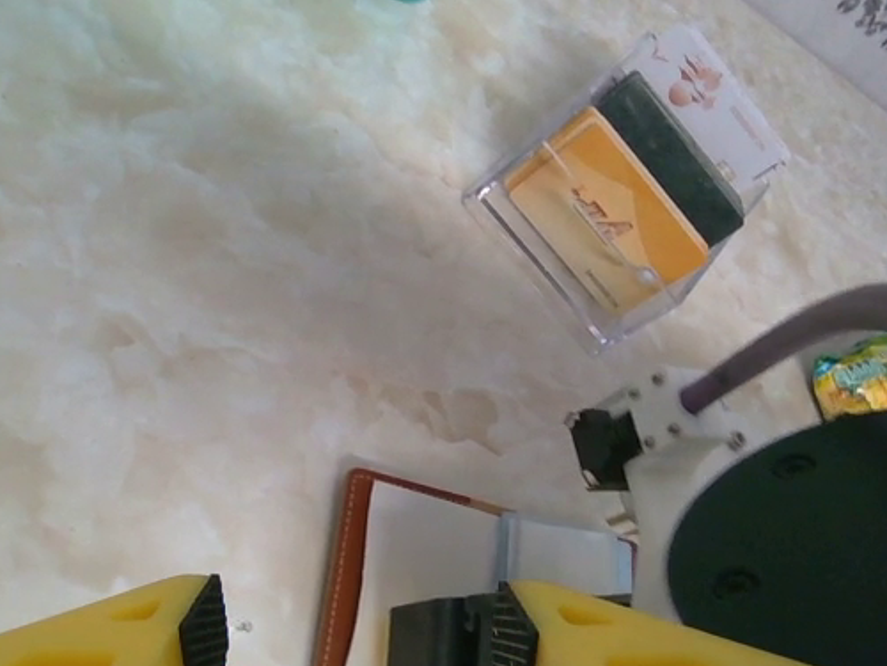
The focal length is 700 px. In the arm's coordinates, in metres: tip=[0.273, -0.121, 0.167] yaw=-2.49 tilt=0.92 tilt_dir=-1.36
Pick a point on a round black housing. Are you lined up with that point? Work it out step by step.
Round black housing: at (802, 547)
Going straight down, the gripper lands at: (118, 610)
Offset right in the picture ≈ 0.061 m
Offset up in the picture ≈ 0.009 m
Picture right, in the arm's axes = (cos(yaw), sin(yaw)) = (cos(-2.49), sin(-2.49)) = (-0.795, -0.606)
Picture up, in the arm's axes = (-sin(yaw), cos(yaw)) = (0.606, -0.795)
Move = offset right · picture right + offset up · picture up = 0.061 · (-0.795, -0.606) + 0.009 · (0.606, -0.795) = (-0.043, -0.044) m
Goal = tip + move = (0.273, -0.121) + (-0.043, -0.044) = (0.230, -0.165) m
Length of the move = √((-0.043)² + (-0.044)²) = 0.062 m
Lined up (within 0.02 m)? 0.062 ≥ 0.02, so no
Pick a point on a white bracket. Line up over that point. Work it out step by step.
White bracket: at (669, 448)
Going straight down, the gripper lands at: (118, 610)
Offset right in the picture ≈ 0.121 m
Offset up in the picture ≈ 0.043 m
Picture right, in the arm's axes = (cos(yaw), sin(yaw)) = (cos(-2.49), sin(-2.49)) = (-0.795, -0.606)
Picture up, in the arm's axes = (-sin(yaw), cos(yaw)) = (0.606, -0.795)
Move = offset right · picture right + offset up · picture up = 0.121 · (-0.795, -0.606) + 0.043 · (0.606, -0.795) = (-0.070, -0.108) m
Goal = tip + move = (0.273, -0.121) + (-0.070, -0.108) = (0.203, -0.229) m
Length of the move = √((-0.070)² + (-0.108)²) = 0.129 m
Lined up already (within 0.02 m)? 0.129 ≥ 0.02, so no
